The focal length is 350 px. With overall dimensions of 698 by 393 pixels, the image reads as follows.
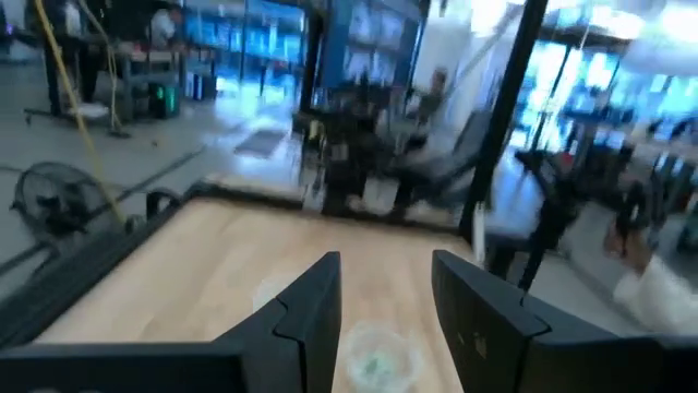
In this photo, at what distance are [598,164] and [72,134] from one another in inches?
186.20

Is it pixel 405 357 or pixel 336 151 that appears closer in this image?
pixel 405 357

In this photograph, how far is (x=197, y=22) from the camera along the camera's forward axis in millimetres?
4936

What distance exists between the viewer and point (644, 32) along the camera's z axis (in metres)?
3.571

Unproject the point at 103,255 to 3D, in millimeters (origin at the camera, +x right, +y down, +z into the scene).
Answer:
(-448, 99, 629)

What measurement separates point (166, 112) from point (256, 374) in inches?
220.53

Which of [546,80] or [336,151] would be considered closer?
[336,151]

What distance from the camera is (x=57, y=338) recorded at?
17.93 inches

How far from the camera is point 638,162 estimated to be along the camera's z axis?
940 millimetres

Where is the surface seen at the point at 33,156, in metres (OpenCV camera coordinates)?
(-2.829, -0.392, 3.101)

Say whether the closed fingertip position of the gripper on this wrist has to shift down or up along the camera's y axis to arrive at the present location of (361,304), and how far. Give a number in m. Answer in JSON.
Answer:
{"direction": "down", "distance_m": 0.170}

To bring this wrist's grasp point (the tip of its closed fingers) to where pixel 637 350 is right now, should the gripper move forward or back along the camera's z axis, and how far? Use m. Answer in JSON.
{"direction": "back", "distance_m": 0.071}

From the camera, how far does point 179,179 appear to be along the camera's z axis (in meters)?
3.162

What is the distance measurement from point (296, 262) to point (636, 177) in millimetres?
919

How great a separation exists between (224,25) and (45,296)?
5294mm

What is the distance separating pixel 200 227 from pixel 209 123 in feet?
15.477

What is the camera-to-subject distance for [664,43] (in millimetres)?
3513

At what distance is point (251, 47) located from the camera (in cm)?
498.8

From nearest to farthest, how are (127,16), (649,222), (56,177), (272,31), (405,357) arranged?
(405,357) < (649,222) < (56,177) < (127,16) < (272,31)

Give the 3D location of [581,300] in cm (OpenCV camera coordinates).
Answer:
(161.0, 69.9, 245.1)

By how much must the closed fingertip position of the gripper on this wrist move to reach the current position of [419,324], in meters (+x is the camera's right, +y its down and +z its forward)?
(0.109, 0.200, 0.515)

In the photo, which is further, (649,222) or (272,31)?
(272,31)

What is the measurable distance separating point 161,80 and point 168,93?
179 mm

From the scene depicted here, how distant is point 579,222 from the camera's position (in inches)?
40.92

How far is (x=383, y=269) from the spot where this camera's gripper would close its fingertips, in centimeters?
68.3

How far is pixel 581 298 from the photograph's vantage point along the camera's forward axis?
248.5 centimetres

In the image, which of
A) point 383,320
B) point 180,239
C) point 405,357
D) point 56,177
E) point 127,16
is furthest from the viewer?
point 127,16
